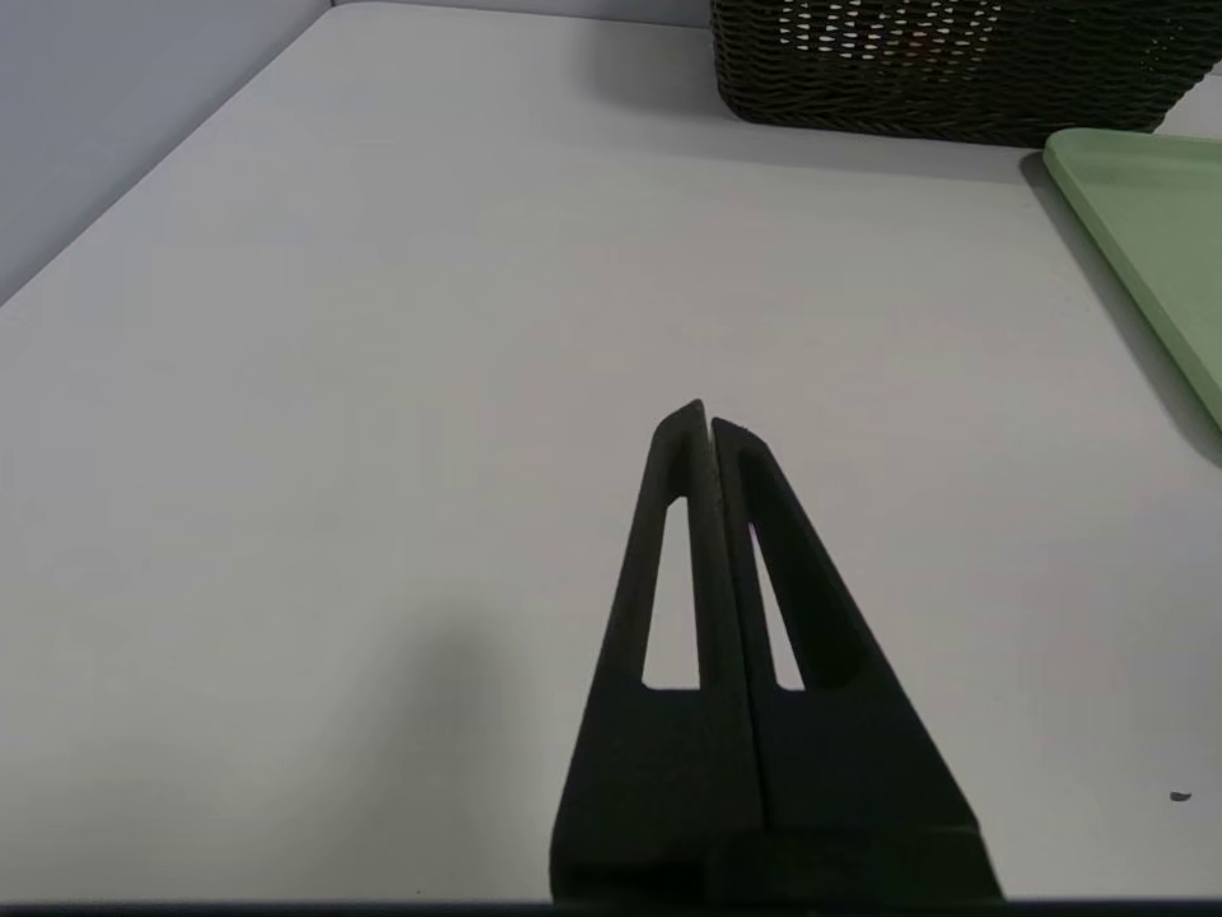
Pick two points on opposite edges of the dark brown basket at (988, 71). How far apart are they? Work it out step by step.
Physical size ≈ 23.9 cm
Opposite edges: (718, 73), (1206, 73)
Apparent size = 1206 - 718 = 488 px
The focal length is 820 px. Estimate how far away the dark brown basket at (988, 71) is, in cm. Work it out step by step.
Depth = focal length · physical size / apparent size = 820 · 23.9 / 488 = 40.2 cm
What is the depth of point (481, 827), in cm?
17.1
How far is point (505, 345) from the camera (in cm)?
29.0
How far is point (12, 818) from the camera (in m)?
0.166
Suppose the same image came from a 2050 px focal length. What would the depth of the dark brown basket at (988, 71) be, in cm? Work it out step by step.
Depth = focal length · physical size / apparent size = 2050 · 23.9 / 488 = 100.4 cm
